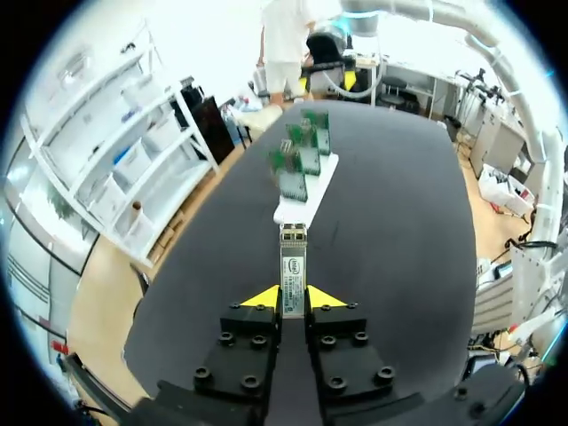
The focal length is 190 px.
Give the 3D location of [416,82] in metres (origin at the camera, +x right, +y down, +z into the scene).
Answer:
(1.701, -1.841, 1.627)

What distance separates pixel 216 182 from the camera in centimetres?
171.9

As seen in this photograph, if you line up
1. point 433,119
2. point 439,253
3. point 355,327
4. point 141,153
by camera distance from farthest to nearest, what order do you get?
point 433,119 > point 141,153 > point 439,253 > point 355,327

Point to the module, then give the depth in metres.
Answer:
(293, 264), 0.099 metres

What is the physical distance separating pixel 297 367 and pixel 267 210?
320 millimetres

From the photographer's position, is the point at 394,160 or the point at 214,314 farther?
the point at 394,160

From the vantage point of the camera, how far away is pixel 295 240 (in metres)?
0.10

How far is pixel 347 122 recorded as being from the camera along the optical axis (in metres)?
0.59

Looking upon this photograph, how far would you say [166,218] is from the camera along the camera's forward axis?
1.34m

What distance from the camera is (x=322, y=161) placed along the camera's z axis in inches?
17.45

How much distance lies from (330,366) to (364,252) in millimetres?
292

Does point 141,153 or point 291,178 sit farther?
point 141,153

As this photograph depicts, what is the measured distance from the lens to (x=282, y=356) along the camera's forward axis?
0.23 meters

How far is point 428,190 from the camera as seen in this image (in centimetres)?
36.6

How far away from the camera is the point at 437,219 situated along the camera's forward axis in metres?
0.32

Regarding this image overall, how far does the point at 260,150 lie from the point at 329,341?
0.57 metres

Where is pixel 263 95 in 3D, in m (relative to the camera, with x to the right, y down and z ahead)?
(-0.396, -1.632, 2.102)

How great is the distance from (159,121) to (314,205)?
1.45 m
